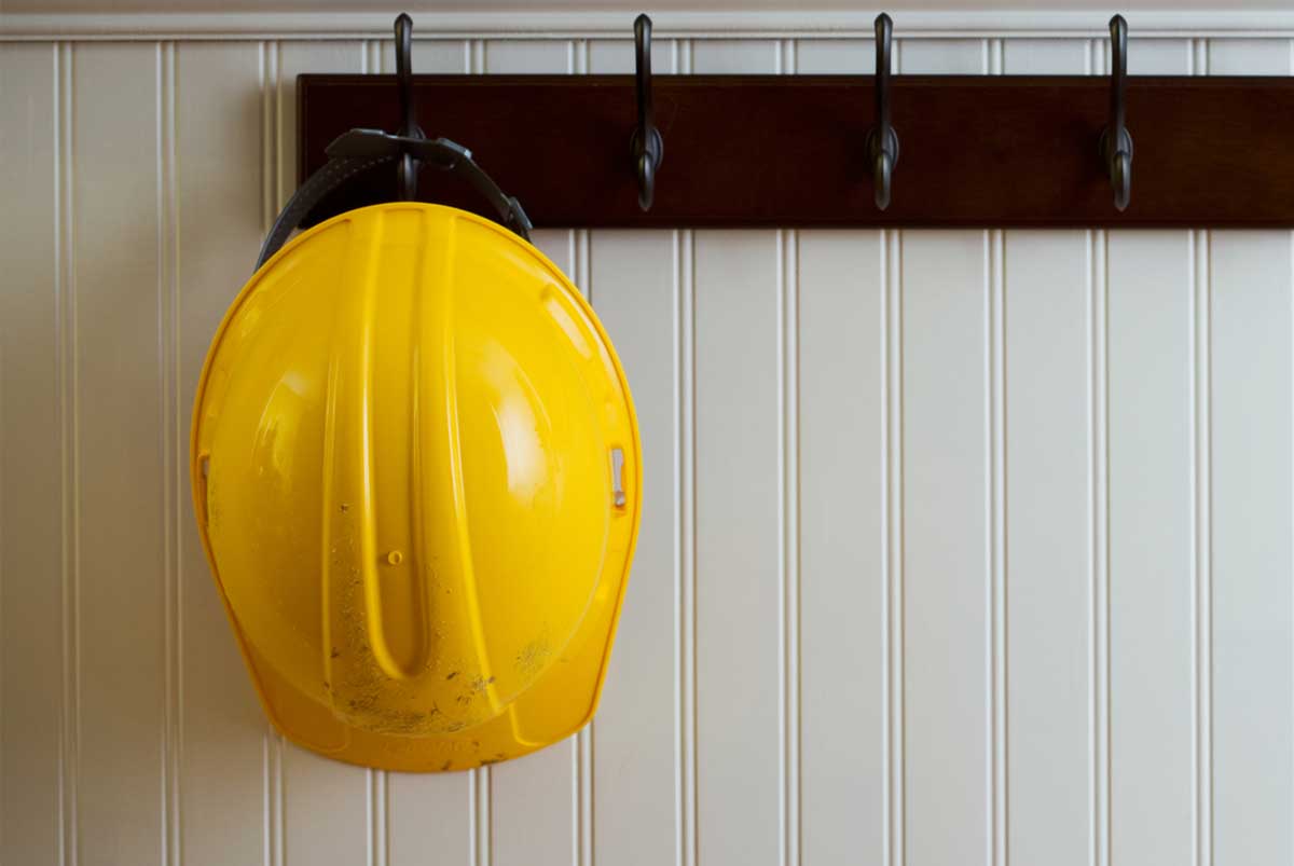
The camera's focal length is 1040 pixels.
[request] Find the distance between the metal hook at x=647, y=126 and the camera.
[reply] 0.577 m
[request] Need to know the nearer one: the yellow hard hat or the surface at x=1225, y=436.
[reply] the yellow hard hat
[request] Tell me how far into the scene the surface at x=156, y=700 sits, measured from the camera.
[reply] 0.618 m
[request] I'm checking: the surface at x=657, y=616 further than 0.98 m from the camera?
[reply] no
[request] please estimate depth for the surface at x=946, y=512
[reply] 0.618 m
[request] how far is it the metal hook at x=647, y=126 to the yellow hard hat at x=415, y=490
[reply] 0.258 m
